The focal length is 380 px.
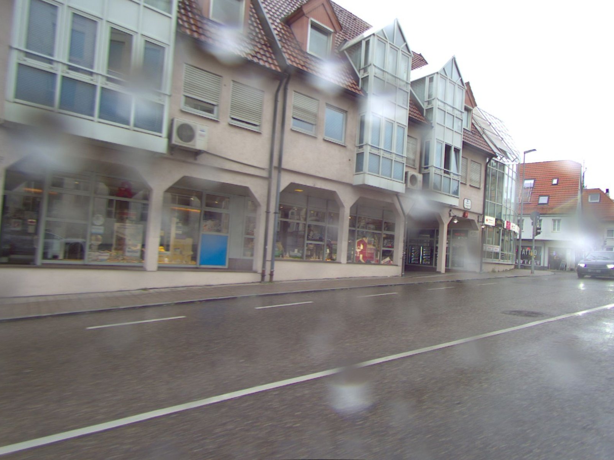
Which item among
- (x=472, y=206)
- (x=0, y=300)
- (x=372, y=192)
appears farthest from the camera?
(x=472, y=206)

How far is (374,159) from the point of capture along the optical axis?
14.2 m

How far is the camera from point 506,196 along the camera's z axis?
23.1 m

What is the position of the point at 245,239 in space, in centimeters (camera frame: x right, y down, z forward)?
(-277, 41, 1734)

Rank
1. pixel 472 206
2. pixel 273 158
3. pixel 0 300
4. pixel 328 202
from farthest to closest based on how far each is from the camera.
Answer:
pixel 472 206
pixel 328 202
pixel 273 158
pixel 0 300

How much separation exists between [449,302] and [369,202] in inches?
386

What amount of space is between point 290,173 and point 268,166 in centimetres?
96

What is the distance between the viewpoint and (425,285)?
11.9m

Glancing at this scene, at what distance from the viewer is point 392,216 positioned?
1914 cm

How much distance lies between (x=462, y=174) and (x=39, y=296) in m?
17.8

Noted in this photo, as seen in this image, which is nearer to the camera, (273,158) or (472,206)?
(273,158)

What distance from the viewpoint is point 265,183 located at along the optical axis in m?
12.1

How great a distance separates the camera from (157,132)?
9.50m

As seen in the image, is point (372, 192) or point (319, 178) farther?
point (372, 192)

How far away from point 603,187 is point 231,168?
70999 mm

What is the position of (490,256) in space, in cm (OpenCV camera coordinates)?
(1048, 147, 2114)

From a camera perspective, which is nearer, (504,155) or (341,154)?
(341,154)

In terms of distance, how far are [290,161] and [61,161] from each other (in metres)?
6.48

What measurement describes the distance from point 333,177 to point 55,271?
8702mm

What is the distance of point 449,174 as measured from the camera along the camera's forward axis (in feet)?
56.1

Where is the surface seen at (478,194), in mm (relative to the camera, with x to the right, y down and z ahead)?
(9164, -1830, 19781)

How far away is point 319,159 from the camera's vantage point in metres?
13.3

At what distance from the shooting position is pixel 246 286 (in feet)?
36.0
